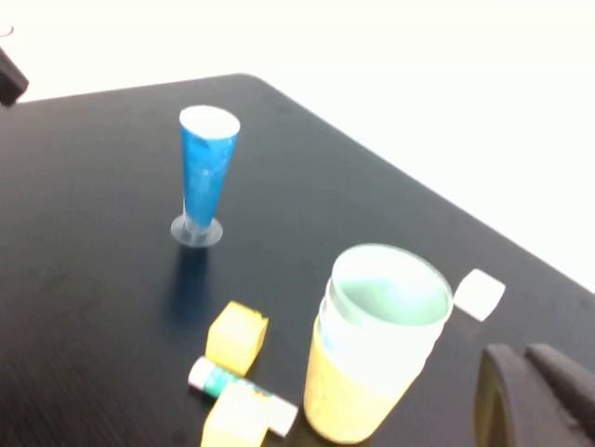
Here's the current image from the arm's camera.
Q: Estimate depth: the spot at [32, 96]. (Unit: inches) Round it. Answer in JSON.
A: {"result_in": 27}
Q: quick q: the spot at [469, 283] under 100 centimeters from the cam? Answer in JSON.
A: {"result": true}
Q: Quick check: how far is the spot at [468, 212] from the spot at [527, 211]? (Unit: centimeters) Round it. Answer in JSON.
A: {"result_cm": 7}
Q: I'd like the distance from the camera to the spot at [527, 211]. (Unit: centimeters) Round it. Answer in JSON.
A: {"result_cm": 67}
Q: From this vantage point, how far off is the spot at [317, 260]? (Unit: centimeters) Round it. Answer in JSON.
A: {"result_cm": 57}
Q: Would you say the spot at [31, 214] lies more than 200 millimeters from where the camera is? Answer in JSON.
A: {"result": true}
